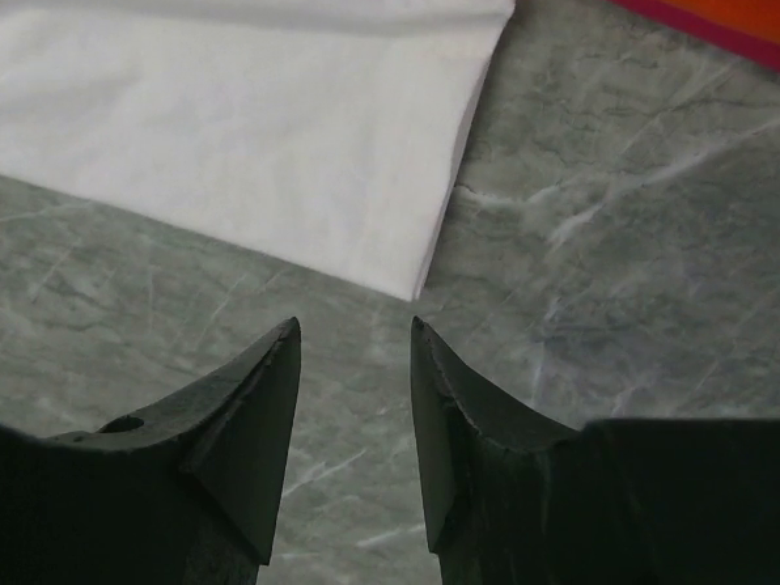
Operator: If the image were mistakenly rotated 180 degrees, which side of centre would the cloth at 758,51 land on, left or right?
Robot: left
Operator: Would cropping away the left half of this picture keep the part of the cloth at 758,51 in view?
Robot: yes
